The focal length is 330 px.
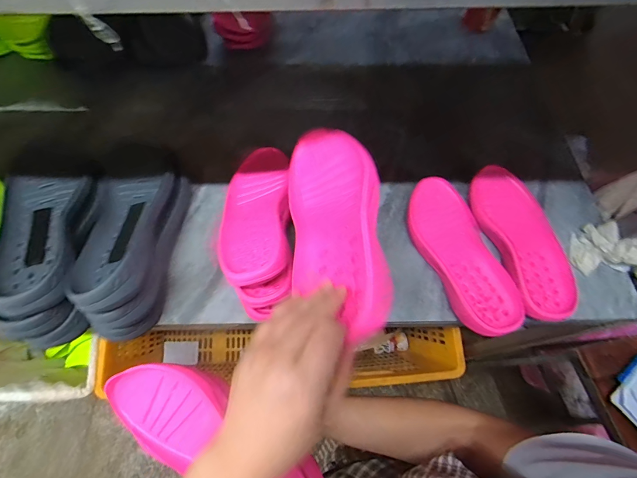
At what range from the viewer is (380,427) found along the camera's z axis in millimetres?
403

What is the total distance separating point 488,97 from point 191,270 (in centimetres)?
67.1

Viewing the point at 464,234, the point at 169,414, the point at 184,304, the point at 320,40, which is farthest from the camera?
the point at 320,40

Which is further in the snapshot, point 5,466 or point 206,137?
point 5,466

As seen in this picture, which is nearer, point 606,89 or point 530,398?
point 606,89

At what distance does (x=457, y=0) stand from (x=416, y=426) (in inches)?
16.15

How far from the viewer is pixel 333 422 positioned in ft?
1.362

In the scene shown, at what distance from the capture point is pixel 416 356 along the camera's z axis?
1.044 metres

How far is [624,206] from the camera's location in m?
0.532

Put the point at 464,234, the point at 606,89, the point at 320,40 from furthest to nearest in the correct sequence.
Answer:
the point at 320,40
the point at 606,89
the point at 464,234

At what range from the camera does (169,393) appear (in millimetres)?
341

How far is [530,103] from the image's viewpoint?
0.638m

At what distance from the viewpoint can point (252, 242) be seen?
0.393m

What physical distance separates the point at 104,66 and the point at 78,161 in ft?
0.830

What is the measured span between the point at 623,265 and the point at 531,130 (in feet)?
0.927

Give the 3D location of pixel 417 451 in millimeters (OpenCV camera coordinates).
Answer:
(114, 251, 381)

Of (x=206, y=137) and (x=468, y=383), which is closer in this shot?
(x=206, y=137)

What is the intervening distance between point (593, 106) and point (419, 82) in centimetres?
33.1

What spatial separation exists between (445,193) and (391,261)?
0.143 meters

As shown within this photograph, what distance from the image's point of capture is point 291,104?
73.9 cm

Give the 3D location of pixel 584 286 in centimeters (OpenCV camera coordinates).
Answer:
(39.3, 7.3, 51.4)

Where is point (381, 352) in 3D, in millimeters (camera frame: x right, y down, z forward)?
(227, 419, 1200)

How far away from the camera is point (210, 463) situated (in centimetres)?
20.4
